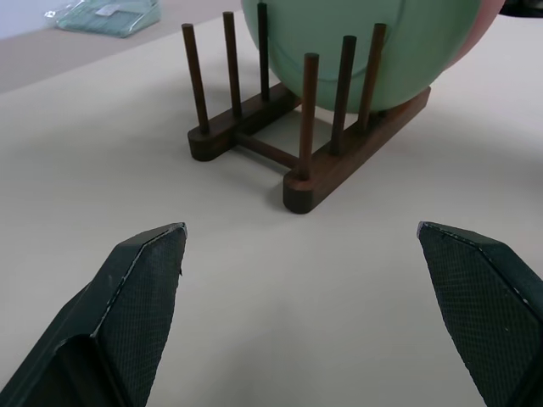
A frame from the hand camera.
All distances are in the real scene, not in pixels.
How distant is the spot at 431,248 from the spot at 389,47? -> 166 mm.
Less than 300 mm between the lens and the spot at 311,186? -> Yes.
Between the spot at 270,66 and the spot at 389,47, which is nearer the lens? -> The spot at 389,47.
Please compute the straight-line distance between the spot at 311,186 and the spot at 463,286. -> 137 mm.
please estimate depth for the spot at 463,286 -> 80 mm.
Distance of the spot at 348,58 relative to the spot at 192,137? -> 127 mm.
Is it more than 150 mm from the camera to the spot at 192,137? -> Yes.
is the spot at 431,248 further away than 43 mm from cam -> Yes.
